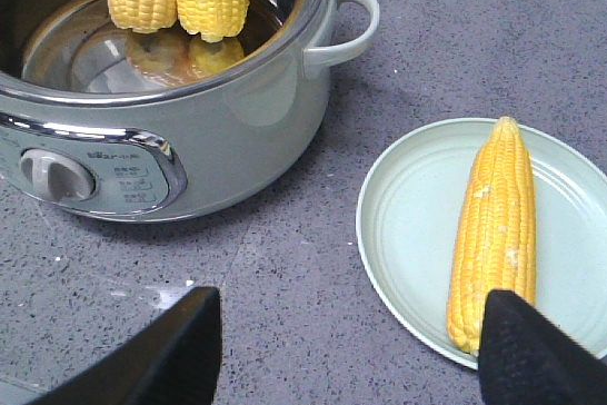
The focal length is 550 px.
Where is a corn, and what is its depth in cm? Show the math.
Position in the image: (495, 247)
Opposite edges: (458, 231), (535, 242)
Size in the image = sqrt((535 - 458)**2 + (242 - 231)**2) = 78 px
Actual size ~ 4.8 cm
Distance = focal length * actual size / size in the image = 550 * 4.8 / 78 = 33.8 cm
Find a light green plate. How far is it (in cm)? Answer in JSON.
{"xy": [591, 285], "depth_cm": 37.5}
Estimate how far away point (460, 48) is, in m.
0.519
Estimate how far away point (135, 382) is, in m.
0.079
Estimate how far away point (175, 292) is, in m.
0.365
